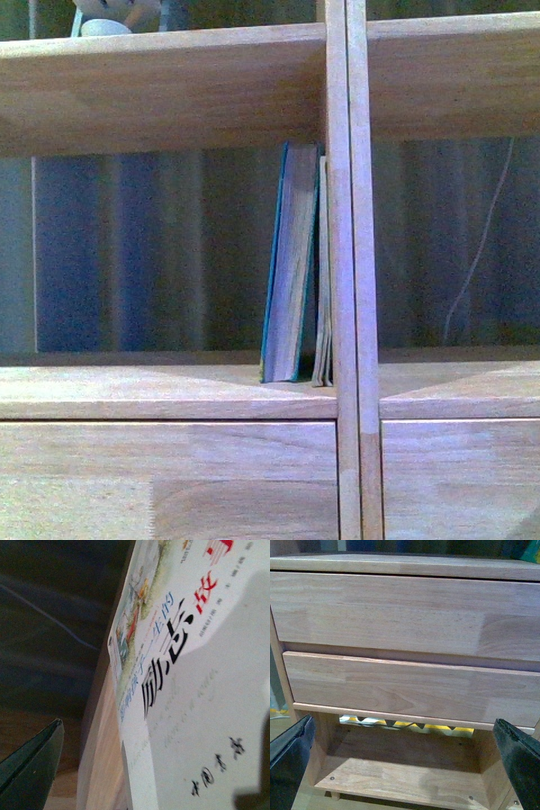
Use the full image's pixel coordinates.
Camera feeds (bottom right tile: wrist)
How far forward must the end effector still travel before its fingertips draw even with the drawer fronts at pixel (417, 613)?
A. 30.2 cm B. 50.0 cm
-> A.
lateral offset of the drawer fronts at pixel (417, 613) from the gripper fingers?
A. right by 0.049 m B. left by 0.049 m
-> A.
